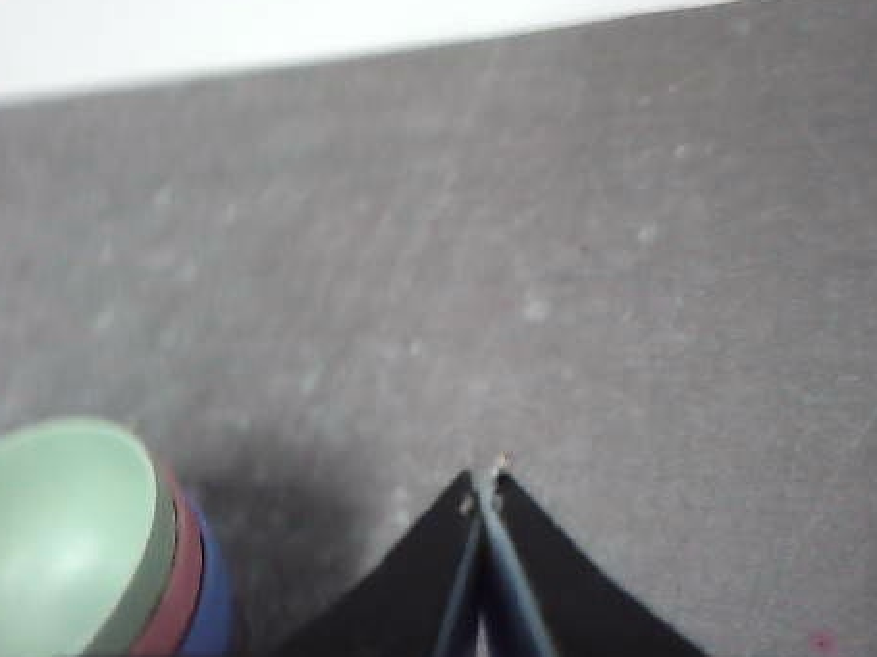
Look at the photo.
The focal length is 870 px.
In the frame, are the gripper jaws left or right of the green bowl at column 29, row 557? -> Right
If you had to move the red bowl at column 162, row 636 by hand to line it up with the gripper, which sideways direction in the image would you move it? -> Right
The blue bowl at column 209, row 636 is the target. Which way does the green bowl at column 29, row 557 have to move in the image to reach it, right or left? -> Right
Hey, if I nudge the gripper 0.3m forward, are the fingertips going to end up past the green bowl at column 29, row 557? Write 1 for yes and 0 for no. -> 1
